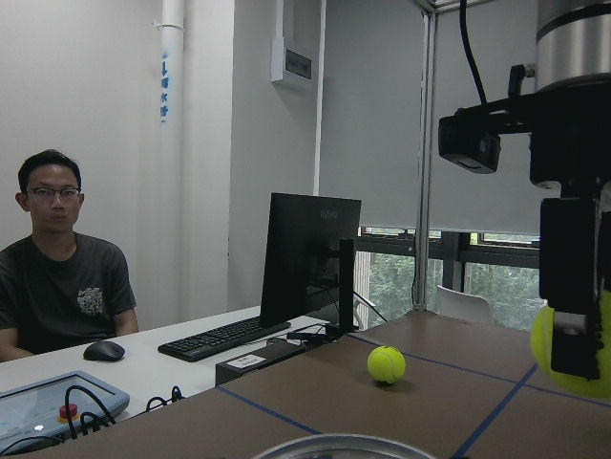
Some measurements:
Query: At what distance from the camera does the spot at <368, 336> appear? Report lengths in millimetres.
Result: 1112 mm
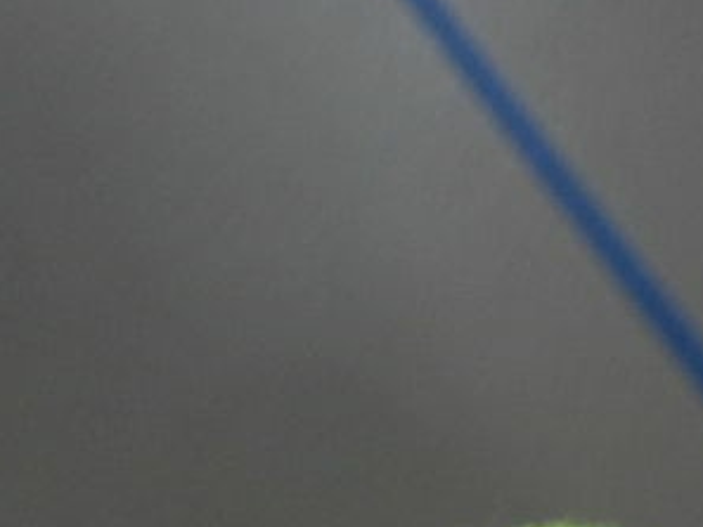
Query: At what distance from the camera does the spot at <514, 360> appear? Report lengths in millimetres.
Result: 342 mm
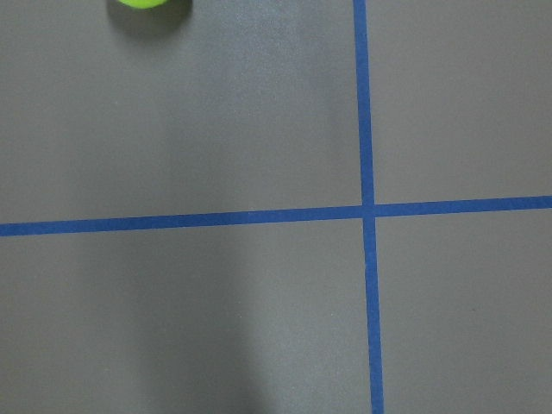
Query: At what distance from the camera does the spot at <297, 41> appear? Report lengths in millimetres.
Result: 321 mm
